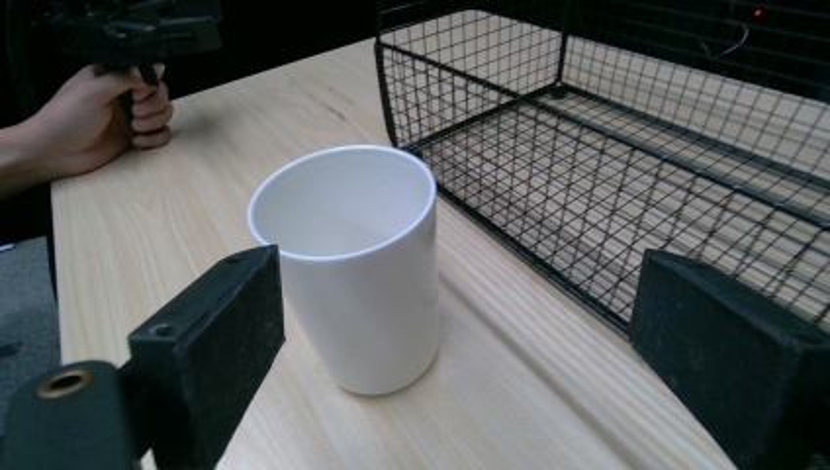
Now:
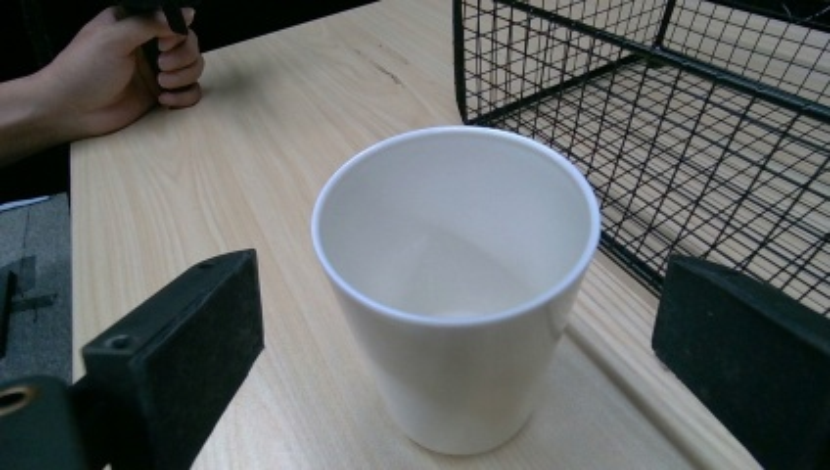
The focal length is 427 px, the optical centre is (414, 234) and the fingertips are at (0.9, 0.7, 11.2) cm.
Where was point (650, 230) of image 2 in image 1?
[536, 223]
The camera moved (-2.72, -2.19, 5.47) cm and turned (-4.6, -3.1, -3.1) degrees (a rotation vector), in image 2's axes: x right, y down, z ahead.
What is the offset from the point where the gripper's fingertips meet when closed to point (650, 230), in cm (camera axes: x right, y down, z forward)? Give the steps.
In image 1: (536, 223)
Lens distortion: small
Without the rotation = (536, 223) rotated by (4.6, 3.1, 3.1) degrees = (563, 195)
Disparity in x = 563 − 650 = -87 px
Pixels from centre = 563 − 414 = 149 px
Depth = (focal length × move right − pixels from centre × move ahead) ÷ disparity = (427 × (-2.72) − 149 × 5.47) ÷ (-87) = (-1161.44 − 815.03) ÷ (-87) = -1976.47 ÷ (-87) = 22.7 cm
Right of the camera = (x − centre x) × depth ÷ focal length = (650 − 414) × 22.7 ÷ 427 = 12.5 cm
Down from the camera = (y − centre y) × depth ÷ focal length = (230 − 234) × 22.7 ÷ 427 = -0.2 cm
Offset = (right, down, depth) − fingertips = (12.5, -0.2, 22.7) − (0.9, 0.7, 11.2) = (11.6, -0.9, 11.5) cm
Between the fingers? no
